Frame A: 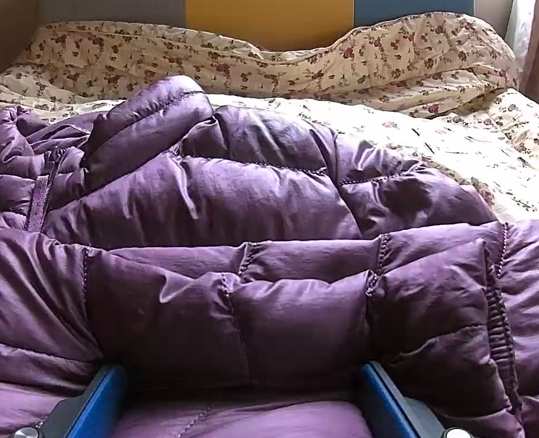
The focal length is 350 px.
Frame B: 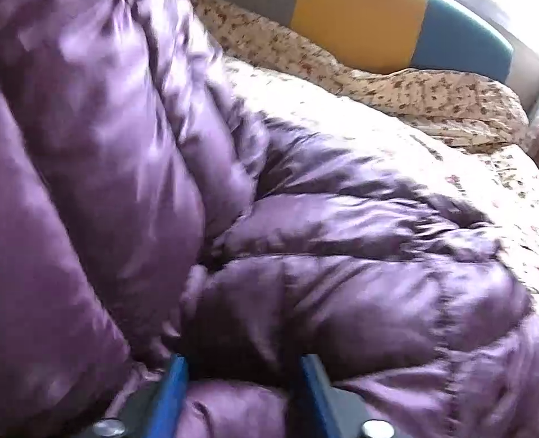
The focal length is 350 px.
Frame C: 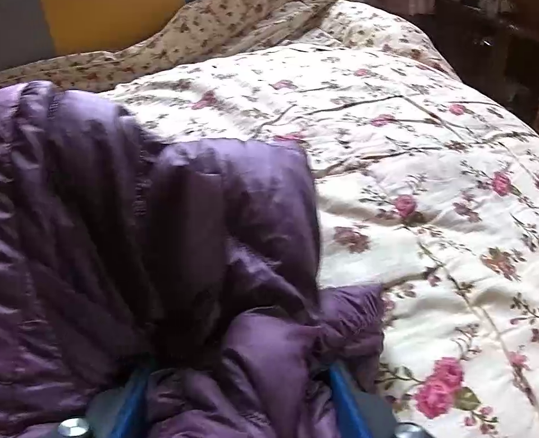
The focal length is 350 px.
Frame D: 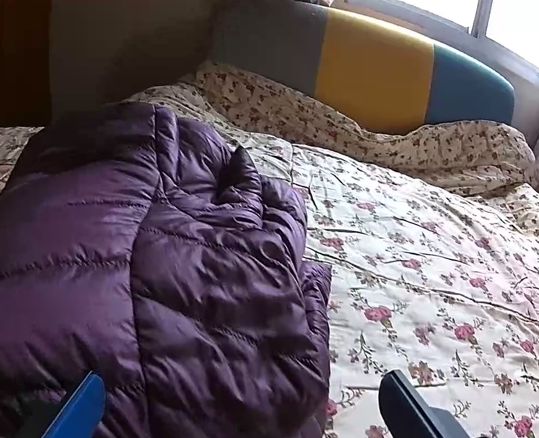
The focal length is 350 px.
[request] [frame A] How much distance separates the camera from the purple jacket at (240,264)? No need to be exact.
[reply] 12 cm
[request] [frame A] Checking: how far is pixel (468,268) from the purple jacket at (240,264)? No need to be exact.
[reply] 8 cm
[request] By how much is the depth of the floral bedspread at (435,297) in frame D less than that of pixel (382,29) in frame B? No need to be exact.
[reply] 58 cm
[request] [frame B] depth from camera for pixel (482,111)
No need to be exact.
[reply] 94 cm
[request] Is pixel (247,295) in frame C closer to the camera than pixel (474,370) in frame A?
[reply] No
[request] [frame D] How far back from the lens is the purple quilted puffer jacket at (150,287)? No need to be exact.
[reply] 14 cm
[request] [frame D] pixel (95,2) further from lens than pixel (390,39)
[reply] Yes
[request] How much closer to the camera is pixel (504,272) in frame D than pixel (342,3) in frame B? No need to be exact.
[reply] 48 cm
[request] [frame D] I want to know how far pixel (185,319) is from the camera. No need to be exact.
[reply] 13 cm
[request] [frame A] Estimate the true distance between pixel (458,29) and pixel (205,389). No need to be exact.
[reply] 97 cm
